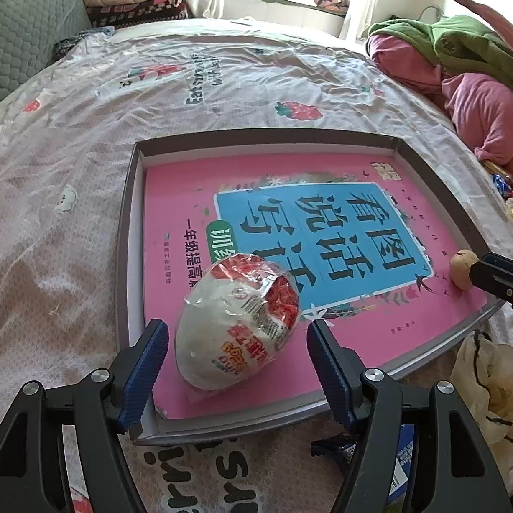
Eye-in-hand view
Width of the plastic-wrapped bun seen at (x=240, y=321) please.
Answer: 4.7 centimeters
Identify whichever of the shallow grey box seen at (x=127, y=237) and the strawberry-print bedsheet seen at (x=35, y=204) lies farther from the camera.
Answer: The strawberry-print bedsheet
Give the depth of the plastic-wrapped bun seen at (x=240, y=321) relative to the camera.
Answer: 10.0 centimeters
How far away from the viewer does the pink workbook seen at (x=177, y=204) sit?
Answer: 20.1 centimeters
